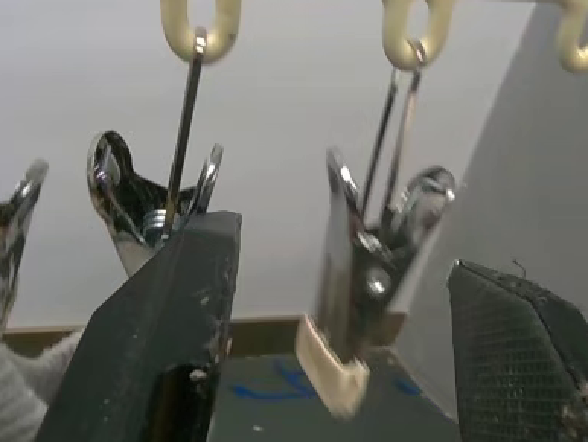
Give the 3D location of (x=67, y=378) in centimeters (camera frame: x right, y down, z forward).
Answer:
(-2.5, 1.7, 6.5)

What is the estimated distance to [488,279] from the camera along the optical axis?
9.4 cm

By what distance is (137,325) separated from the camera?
0.070 m

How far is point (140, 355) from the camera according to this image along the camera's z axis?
66 mm

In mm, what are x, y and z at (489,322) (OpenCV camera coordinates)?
(29, 15, 88)

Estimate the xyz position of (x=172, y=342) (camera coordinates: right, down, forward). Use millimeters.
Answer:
(-14, 14, 68)

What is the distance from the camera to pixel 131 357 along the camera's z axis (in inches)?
2.60

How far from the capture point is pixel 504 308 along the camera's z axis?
8.5 cm

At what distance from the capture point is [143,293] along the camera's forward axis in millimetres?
74

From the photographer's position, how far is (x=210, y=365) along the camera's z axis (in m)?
0.067

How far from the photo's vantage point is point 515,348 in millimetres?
80

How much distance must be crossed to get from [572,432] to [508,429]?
1.2 centimetres

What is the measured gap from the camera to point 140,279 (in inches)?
3.02
